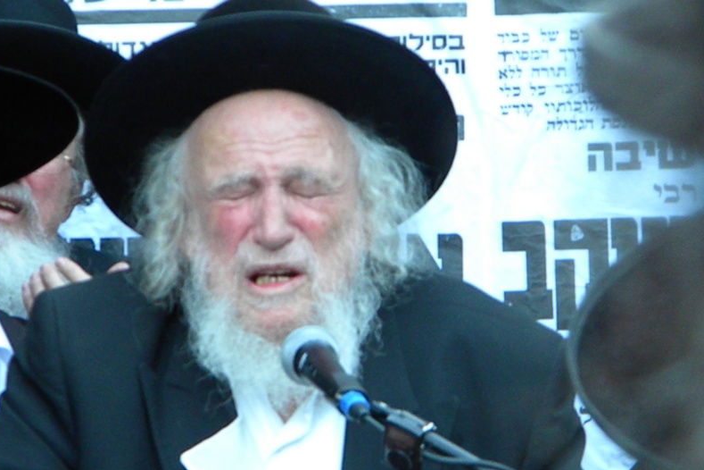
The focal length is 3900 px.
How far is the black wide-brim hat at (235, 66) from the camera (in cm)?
362.0
